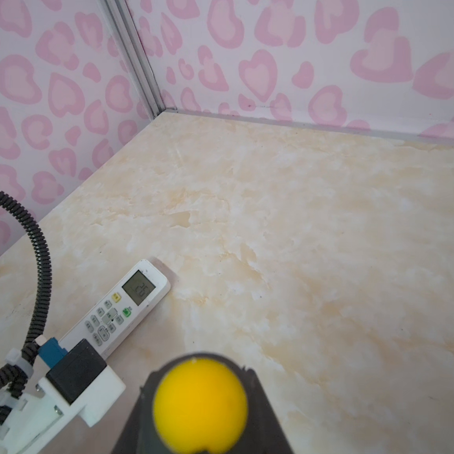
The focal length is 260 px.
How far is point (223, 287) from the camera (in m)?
0.28
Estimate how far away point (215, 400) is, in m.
0.06
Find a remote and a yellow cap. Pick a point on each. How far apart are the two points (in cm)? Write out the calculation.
Remote: pixel (116, 315), depth ~ 28.6 cm
Yellow cap: pixel (220, 403), depth ~ 6.1 cm
Offset in the image plane ~ 10.4 cm
Depth offset = 28.6 - 6.1 = 22.5 cm
Total distance = sqrt(offset in the image plane**2 + depth offset**2) = sqrt(10.4**2 + 22.5**2) = 24.8 cm
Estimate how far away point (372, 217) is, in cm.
27.9
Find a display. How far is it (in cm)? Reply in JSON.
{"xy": [136, 287], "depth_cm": 30.0}
